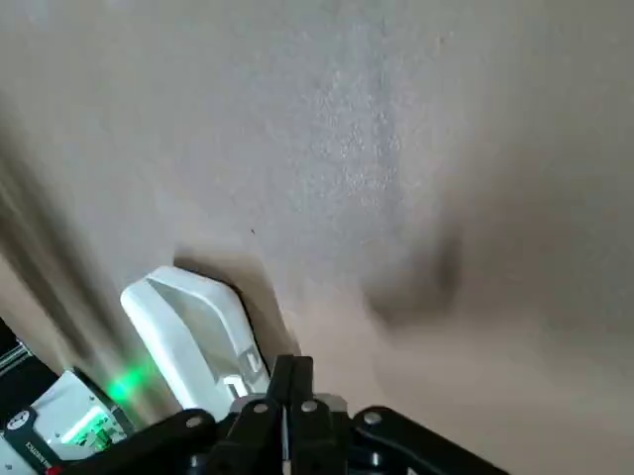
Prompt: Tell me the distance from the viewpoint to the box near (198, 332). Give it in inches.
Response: 7.9 inches

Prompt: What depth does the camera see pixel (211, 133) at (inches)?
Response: 6.3 inches

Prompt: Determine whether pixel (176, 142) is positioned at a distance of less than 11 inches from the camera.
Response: Yes

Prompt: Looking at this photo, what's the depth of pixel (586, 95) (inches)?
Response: 3.3 inches

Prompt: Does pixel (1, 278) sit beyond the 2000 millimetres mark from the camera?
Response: No

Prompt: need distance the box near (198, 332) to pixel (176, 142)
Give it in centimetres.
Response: 9.7 centimetres

